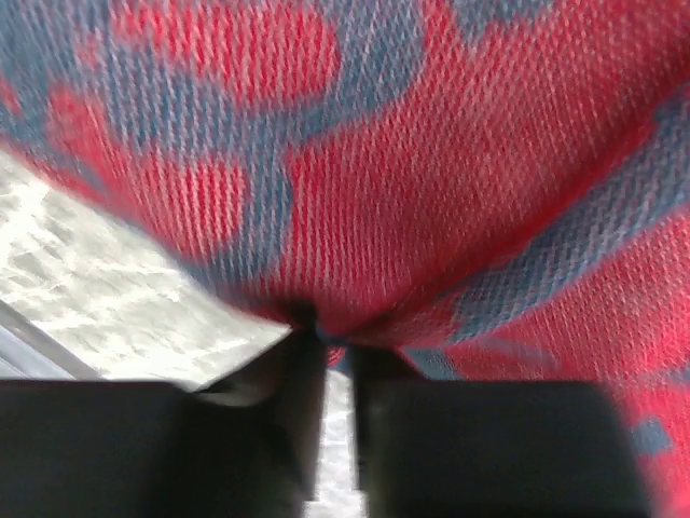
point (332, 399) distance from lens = 0.32 metres
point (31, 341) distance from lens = 0.25 metres
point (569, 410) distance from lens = 0.03 metres
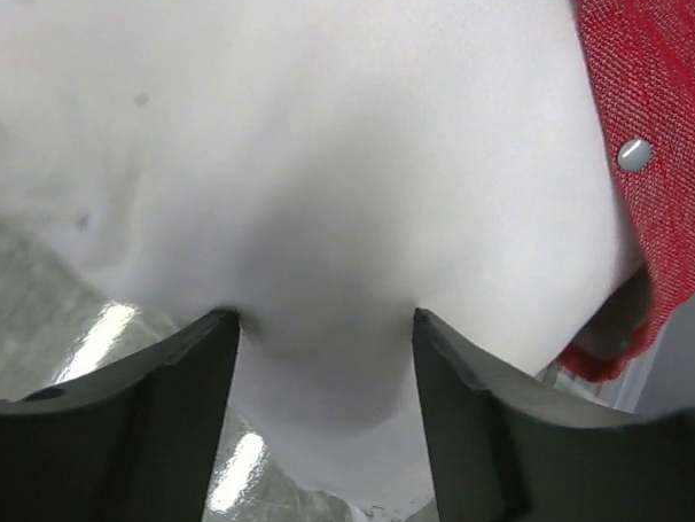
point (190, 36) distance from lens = 0.13 metres
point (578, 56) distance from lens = 0.15 metres
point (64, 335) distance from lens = 0.26 metres
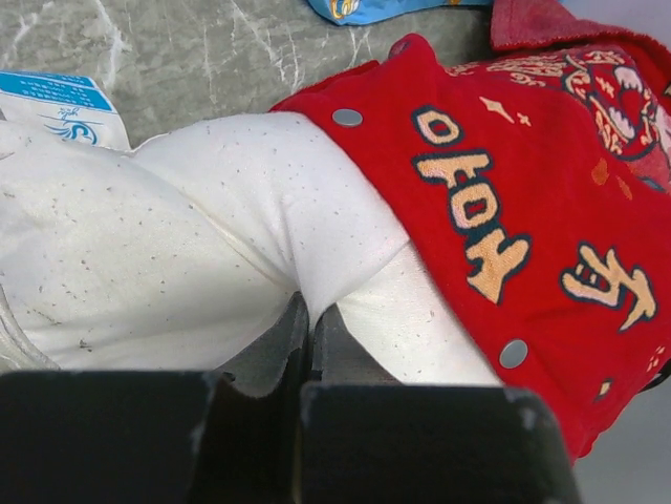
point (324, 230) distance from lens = 0.15 metres
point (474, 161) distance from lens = 0.20 metres
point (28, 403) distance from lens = 0.03 metres
